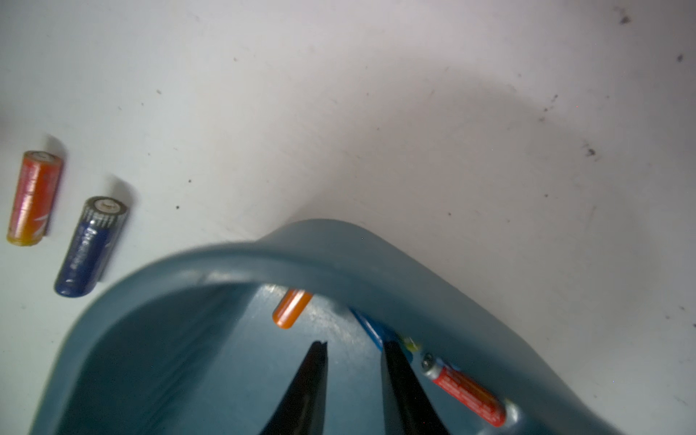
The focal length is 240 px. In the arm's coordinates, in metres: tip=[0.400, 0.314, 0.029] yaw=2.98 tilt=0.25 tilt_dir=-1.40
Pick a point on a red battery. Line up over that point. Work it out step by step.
Red battery: at (453, 381)
Where the gripper would land: (352, 326)
Offset right in the image ≈ 0.043 m
Offset up in the image ≈ -0.015 m
Image right, in the arm's axes = (cos(yaw), sin(yaw)) = (cos(2.98), sin(2.98)) = (-0.987, 0.161)
Image up, in the arm's axes = (-sin(yaw), cos(yaw)) = (-0.161, -0.987)
Move = offset right × image right + offset up × image up = 0.043 × (-0.987, 0.161) + (-0.015) × (-0.161, -0.987) = (-0.040, 0.022) m
Target = tip + move = (0.400, 0.314) + (-0.040, 0.022) = (0.360, 0.336) m
Length of the move = √((-0.040)² + 0.022²) = 0.046 m
Lined up already (within 0.02 m)? 0.046 ≥ 0.02, so no
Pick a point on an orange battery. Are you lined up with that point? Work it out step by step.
Orange battery: at (295, 299)
Where the gripper would land: (352, 326)
Offset right in the image ≈ -0.026 m
Offset up in the image ≈ 0.014 m
Image right, in the arm's axes = (cos(yaw), sin(yaw)) = (cos(2.98), sin(2.98)) = (-0.987, 0.161)
Image up, in the arm's axes = (-sin(yaw), cos(yaw)) = (-0.161, -0.987)
Move = offset right × image right + offset up × image up = -0.026 × (-0.987, 0.161) + 0.014 × (-0.161, -0.987) = (0.023, -0.018) m
Target = tip + move = (0.400, 0.314) + (0.023, -0.018) = (0.423, 0.296) m
Length of the move = √(0.023² + (-0.018)²) = 0.029 m
Lined up (within 0.02 m)? 0.029 ≥ 0.02, so no
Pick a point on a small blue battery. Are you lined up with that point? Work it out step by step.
Small blue battery: at (102, 218)
Where the gripper would land: (352, 326)
Offset right in the image ≈ -0.107 m
Offset up in the image ≈ 0.046 m
Image right, in the arm's axes = (cos(yaw), sin(yaw)) = (cos(2.98), sin(2.98)) = (-0.987, 0.161)
Image up, in the arm's axes = (-sin(yaw), cos(yaw)) = (-0.161, -0.987)
Move = offset right × image right + offset up × image up = -0.107 × (-0.987, 0.161) + 0.046 × (-0.161, -0.987) = (0.098, -0.063) m
Target = tip + move = (0.400, 0.314) + (0.098, -0.063) = (0.498, 0.251) m
Length of the move = √(0.098² + (-0.063)²) = 0.117 m
Lined up (within 0.02 m)? 0.117 ≥ 0.02, so no
